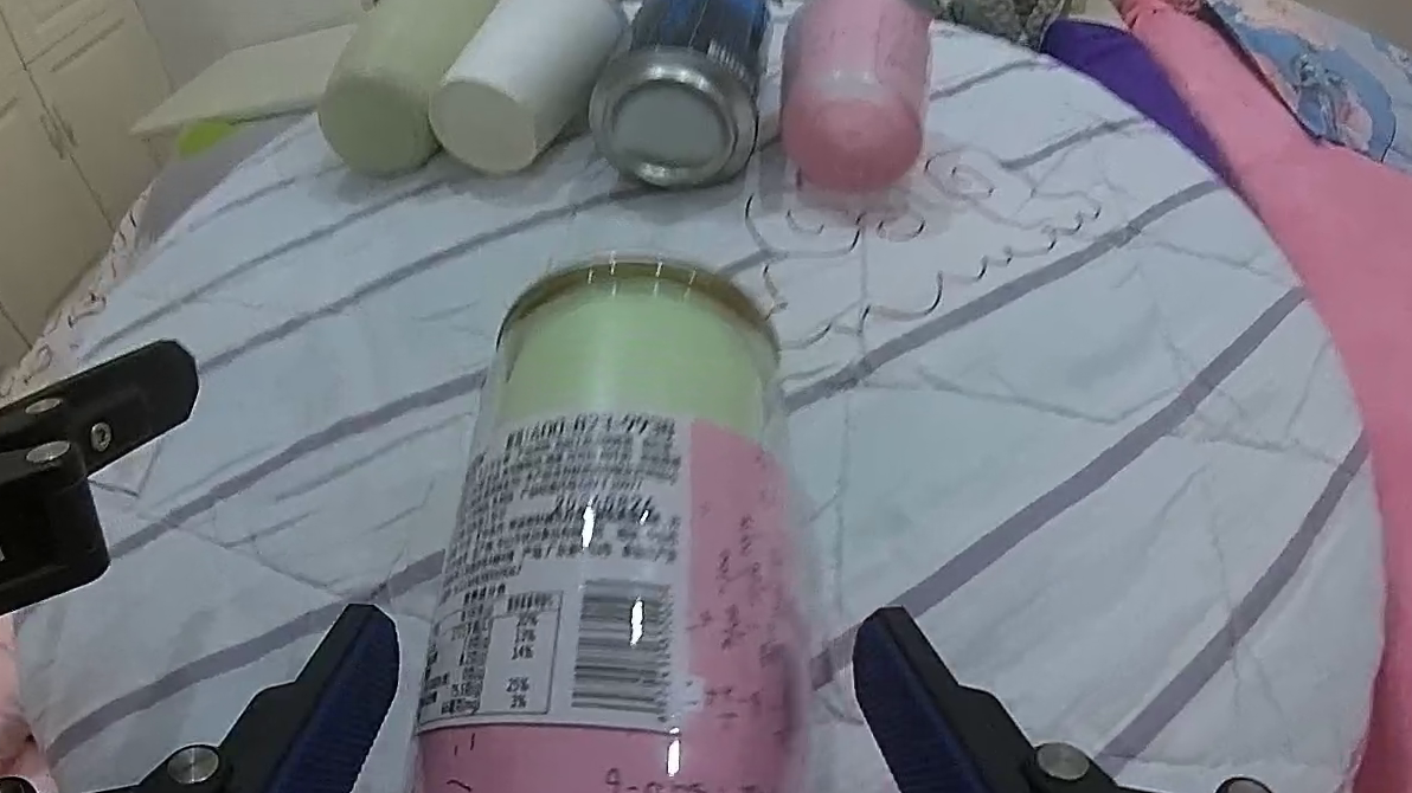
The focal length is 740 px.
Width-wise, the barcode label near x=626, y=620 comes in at 1.3 centimeters.
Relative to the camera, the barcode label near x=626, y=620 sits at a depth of 9.8 centimeters.
